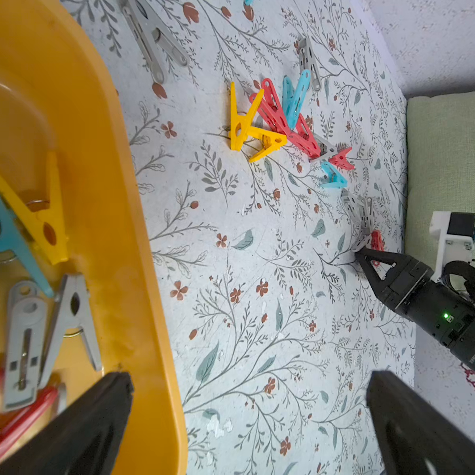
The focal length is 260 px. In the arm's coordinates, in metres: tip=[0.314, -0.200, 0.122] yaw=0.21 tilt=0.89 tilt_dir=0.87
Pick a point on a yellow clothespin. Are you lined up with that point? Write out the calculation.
Yellow clothespin: pixel (43, 223)
Going straight down, the gripper lands at: (178, 344)
Offset right in the image ≈ -0.049 m
Offset up in the image ≈ 0.058 m
Image right, in the arm's axes = (cos(yaw), sin(yaw)) = (cos(0.21), sin(0.21)) = (0.978, 0.208)
Image up, in the arm's axes = (-sin(yaw), cos(yaw)) = (-0.208, 0.978)
Move = offset right * image right + offset up * image up = -0.049 * (0.978, 0.208) + 0.058 * (-0.208, 0.978) = (-0.060, 0.047) m
New position = tip + move = (0.314, -0.200) + (-0.060, 0.047) = (0.254, -0.153) m
Length of the move = sqrt((-0.060)^2 + 0.047^2) = 0.076 m
Lined up (within 0.02 m)? 0.076 >= 0.02, so no
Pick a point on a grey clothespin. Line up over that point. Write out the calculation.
Grey clothespin: pixel (152, 32)
Going straight down, the gripper lands at: (178, 344)
Offset right in the image ≈ 0.013 m, ignoring height (the point only appears left of the landing spot because of the viewpoint)
Offset up in the image ≈ 0.196 m
Image right, in the arm's axes = (cos(yaw), sin(yaw)) = (cos(0.21), sin(0.21)) = (0.978, 0.208)
Image up, in the arm's axes = (-sin(yaw), cos(yaw)) = (-0.208, 0.978)
Move = offset right * image right + offset up * image up = 0.013 * (0.978, 0.208) + 0.196 * (-0.208, 0.978) = (-0.028, 0.194) m
New position = tip + move = (0.314, -0.200) + (-0.028, 0.194) = (0.286, -0.006) m
Length of the move = sqrt((-0.028)^2 + 0.194^2) = 0.196 m
Lined up before the move (within 0.02 m)? 0.196 >= 0.02, so no
